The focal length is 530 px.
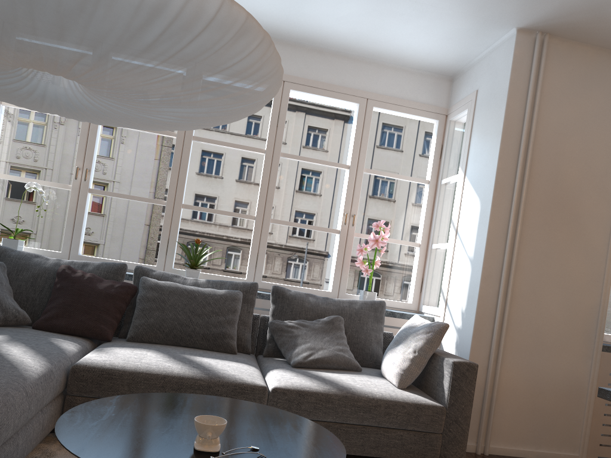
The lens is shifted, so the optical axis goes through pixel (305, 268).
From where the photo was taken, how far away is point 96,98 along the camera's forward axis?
5.81 feet

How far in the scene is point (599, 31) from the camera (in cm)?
335

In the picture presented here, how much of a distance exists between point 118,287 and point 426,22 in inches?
105

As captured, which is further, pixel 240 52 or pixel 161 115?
pixel 161 115

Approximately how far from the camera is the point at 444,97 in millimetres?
4393

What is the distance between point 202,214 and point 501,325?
57119mm

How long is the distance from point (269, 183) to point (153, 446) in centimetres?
298

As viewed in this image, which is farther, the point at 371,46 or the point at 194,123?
the point at 371,46

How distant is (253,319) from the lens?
3.59 m

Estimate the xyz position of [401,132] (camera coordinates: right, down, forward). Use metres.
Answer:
(9.77, -13.94, 53.84)

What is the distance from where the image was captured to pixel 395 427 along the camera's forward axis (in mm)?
2756

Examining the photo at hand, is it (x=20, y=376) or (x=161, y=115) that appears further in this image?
(x=20, y=376)

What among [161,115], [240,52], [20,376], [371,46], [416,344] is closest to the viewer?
[240,52]

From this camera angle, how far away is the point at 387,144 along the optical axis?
2131 inches

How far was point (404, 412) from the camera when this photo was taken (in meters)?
2.75

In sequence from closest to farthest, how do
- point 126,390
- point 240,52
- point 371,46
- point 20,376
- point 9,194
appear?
point 240,52 < point 20,376 < point 126,390 < point 371,46 < point 9,194

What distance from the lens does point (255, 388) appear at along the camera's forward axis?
2.63m

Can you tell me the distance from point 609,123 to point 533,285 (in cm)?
123

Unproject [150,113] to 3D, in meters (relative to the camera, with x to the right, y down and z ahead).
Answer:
(-0.53, -0.53, 1.80)

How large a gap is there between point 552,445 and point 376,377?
4.62 ft

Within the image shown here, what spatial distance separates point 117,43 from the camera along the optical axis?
1309mm

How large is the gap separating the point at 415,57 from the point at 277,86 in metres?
2.74

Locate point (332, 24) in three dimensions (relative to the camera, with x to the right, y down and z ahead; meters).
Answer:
(0.19, -1.75, 3.78)
